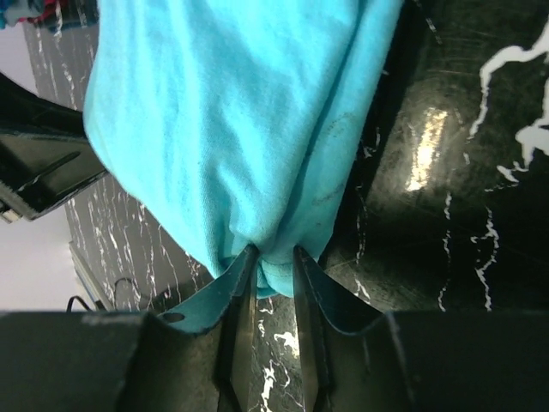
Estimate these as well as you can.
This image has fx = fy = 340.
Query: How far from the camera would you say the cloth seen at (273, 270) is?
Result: ~15.5 cm.
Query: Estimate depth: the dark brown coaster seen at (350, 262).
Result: The camera can't see the dark brown coaster from here.
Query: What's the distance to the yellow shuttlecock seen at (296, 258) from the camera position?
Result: This image doesn't seem to have a yellow shuttlecock in it.
